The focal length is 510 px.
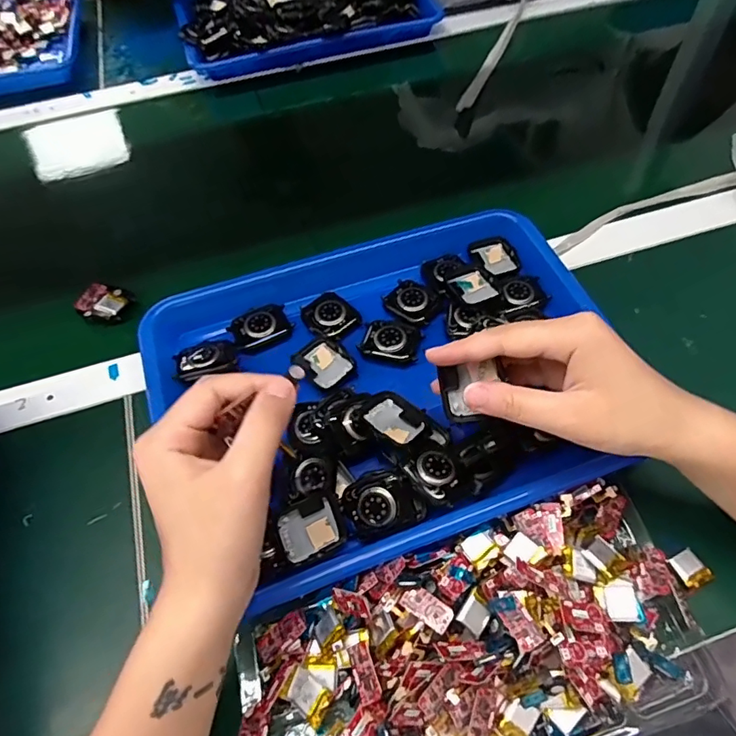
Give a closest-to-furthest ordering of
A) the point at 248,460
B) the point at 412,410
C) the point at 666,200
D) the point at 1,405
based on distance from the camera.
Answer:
the point at 248,460
the point at 412,410
the point at 1,405
the point at 666,200

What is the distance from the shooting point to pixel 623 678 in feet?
0.81

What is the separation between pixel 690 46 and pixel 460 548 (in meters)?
0.91

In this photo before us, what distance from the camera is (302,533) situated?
308 millimetres

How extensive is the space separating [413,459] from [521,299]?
0.558 ft

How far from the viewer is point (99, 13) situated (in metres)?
0.84

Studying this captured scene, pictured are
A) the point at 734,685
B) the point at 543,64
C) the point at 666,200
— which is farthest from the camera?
the point at 543,64

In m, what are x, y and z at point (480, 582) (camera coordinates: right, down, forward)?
(0.068, 0.130, 0.297)

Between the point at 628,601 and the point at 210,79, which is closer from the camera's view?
the point at 628,601

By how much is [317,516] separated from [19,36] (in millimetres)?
839

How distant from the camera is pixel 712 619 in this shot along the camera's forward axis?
305 millimetres

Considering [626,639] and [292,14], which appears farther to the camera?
[292,14]

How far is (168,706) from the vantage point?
0.22 m

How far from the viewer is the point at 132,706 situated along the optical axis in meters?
0.23

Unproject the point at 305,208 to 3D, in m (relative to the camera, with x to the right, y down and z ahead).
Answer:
(-0.151, -0.391, 1.293)

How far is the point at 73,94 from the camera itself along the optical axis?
68.3 cm

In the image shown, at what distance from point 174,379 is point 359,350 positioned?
5.35 inches

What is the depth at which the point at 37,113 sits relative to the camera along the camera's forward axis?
0.67 m

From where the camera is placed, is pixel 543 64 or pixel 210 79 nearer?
pixel 210 79

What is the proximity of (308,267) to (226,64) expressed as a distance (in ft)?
1.21

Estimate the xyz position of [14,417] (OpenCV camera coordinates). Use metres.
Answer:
(-0.274, 0.040, 0.411)

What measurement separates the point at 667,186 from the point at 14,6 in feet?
3.61

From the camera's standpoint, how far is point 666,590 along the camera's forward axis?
0.906 ft
